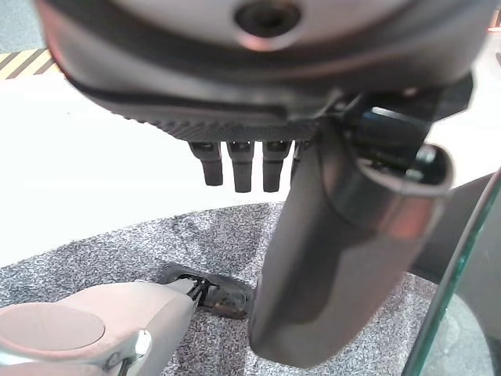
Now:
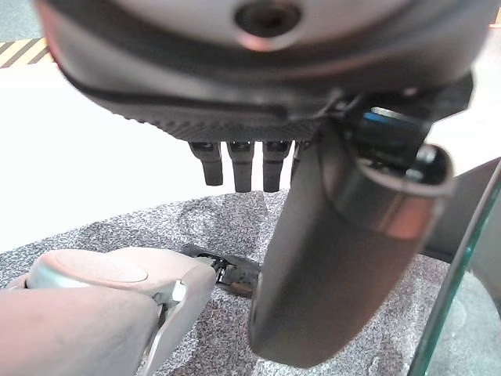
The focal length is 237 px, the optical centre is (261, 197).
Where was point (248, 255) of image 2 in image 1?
[233, 274]
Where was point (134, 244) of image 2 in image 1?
[113, 264]
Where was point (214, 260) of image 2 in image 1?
[195, 282]
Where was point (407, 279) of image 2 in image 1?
[399, 294]
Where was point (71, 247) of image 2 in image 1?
[47, 271]
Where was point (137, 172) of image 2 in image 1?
[117, 189]
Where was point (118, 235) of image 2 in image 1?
[96, 256]
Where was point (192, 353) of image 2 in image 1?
out of view
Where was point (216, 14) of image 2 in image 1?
on the gripper
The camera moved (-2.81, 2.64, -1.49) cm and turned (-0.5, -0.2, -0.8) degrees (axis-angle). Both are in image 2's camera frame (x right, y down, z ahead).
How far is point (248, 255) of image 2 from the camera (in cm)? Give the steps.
In image 1: (233, 274)
Lens distortion: small
Without the rotation = (233, 274) rotated by (0.5, 0.2, 0.8) degrees = (233, 271)
Parallax in y = 271 − 255 = 16 px
Pixels from centre = 271 − 197 = 74 px
Depth = (focal length × move down − pixels from centre × move ahead) ÷ parallax = (237 × 2.64 − 74 × (-1.49)) ÷ 16 = (625.68 − (-110.26)) ÷ 16 = 735.94 ÷ 16 = 46.0 cm
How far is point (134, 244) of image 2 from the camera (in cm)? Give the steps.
In image 1: (113, 264)
Lens distortion: small
Without the rotation = (113, 264) rotated by (0.5, 0.2, 0.8) degrees = (114, 260)
Parallax in x = 114 − 134 = -20 px
Pixels from centre = 114 − 261 = -147 px
Depth = (focal length × move right − pixels from centre × move ahead) ÷ parallax = (237 × (-2.81) − (-147) × (-1.49)) ÷ (-20) = (-665.97 − 219.03) ÷ (-20) = -885 ÷ (-20) = 44.2 cm
